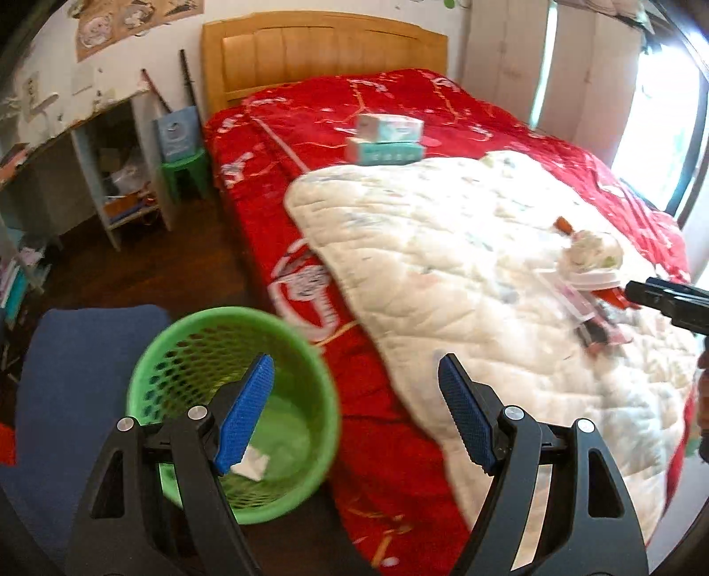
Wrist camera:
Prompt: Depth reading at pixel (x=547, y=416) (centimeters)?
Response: 17.0

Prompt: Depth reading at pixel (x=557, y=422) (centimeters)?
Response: 16.5

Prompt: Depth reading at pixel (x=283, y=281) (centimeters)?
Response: 39.1

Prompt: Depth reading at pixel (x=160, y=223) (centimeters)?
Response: 120.2

